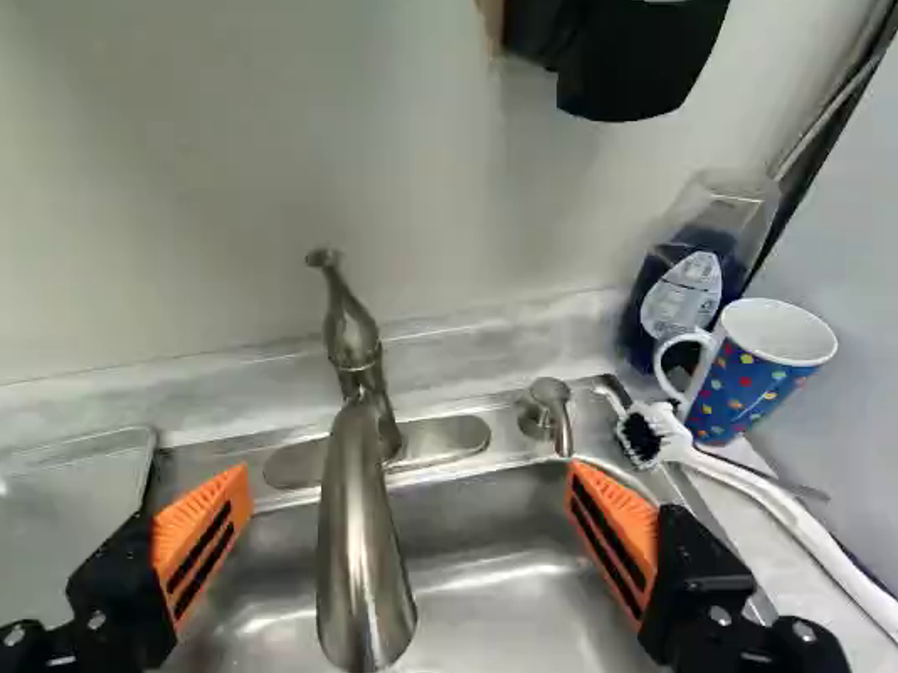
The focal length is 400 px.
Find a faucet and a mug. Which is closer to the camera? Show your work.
Faucet: at (367, 616), depth ≈ 18.8 cm
Mug: at (767, 345), depth ≈ 34.8 cm
Compare the depths: 18.8 < 34.8
Closer to the camera: faucet
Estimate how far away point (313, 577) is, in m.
0.514
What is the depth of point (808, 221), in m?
0.349
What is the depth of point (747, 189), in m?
0.332
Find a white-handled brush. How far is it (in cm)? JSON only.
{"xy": [651, 434], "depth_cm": 40.1}
